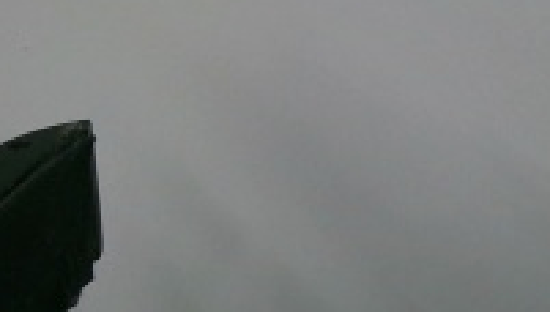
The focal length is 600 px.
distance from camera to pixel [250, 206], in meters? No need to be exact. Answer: 0.16 m
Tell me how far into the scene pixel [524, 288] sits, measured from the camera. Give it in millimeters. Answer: 137 mm
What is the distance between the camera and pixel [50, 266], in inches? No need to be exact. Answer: 3 in
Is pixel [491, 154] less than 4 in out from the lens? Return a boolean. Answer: false
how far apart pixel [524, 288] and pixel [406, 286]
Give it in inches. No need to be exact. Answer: 1 in
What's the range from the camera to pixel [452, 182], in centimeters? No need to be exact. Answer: 15 cm
